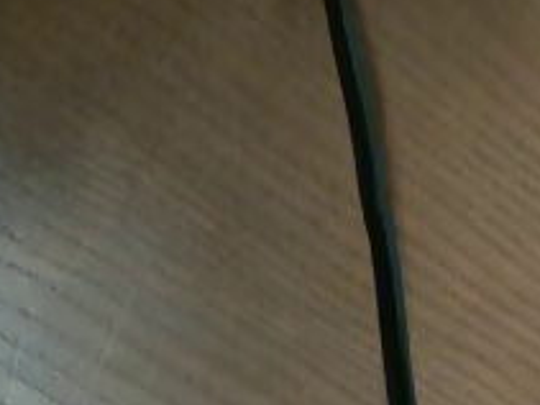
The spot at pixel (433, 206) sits 20.0 centimetres from the camera.
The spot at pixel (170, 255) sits 18.3 centimetres from the camera.
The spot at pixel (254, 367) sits 19.7 centimetres from the camera.
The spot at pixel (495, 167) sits 20.2 centimetres from the camera.
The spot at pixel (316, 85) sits 18.4 centimetres from the camera.
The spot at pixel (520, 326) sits 21.7 centimetres from the camera.
